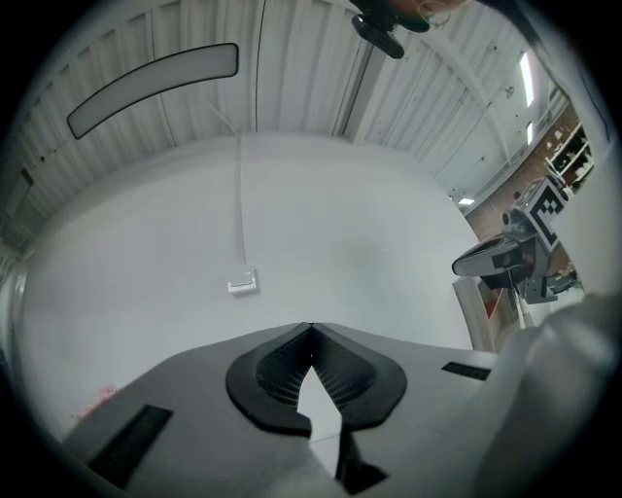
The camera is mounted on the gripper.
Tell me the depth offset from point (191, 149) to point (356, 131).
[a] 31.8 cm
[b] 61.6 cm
a
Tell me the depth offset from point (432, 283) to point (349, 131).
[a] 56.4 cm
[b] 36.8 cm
a
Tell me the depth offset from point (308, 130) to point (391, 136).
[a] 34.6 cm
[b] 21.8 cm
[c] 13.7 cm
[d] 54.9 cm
b
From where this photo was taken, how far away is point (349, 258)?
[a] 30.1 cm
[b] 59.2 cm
b
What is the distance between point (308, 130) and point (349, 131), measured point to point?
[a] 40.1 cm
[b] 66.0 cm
a
